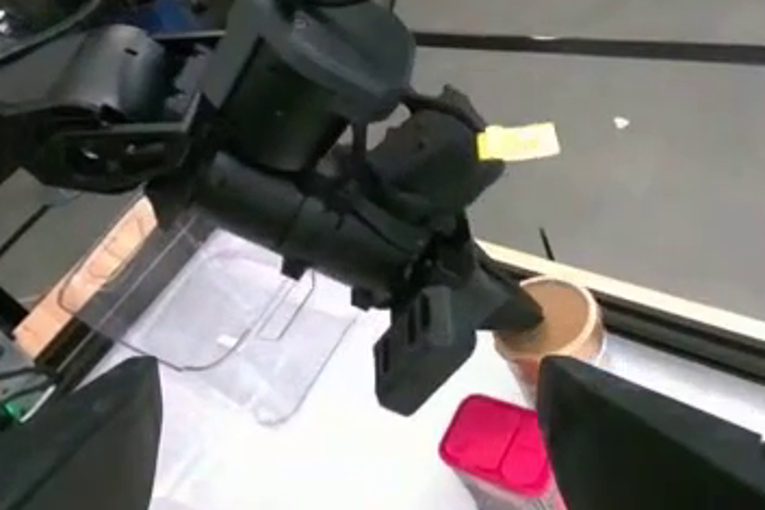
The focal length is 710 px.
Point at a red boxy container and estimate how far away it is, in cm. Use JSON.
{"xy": [490, 443], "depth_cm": 39.7}
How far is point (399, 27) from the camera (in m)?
0.312
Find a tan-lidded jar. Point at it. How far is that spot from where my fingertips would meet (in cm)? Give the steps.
Where the fingertips would meet: at (358, 386), depth: about 10.9 cm
Tan-lidded jar: at (568, 335), depth: about 39.1 cm
Ahead = object depth - fingertip depth = 39.1 - 10.9 = 28.2 cm
Right of the fingertips: about 14.5 cm
Down from the fingertips: about 2.0 cm
Straight-line distance = sqrt(ahead^2 + right^2 + down^2) = sqrt(28.2^2 + 14.5^2 + 2.0^2) = 31.8 cm
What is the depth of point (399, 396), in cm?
32.3
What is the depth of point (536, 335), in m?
0.400
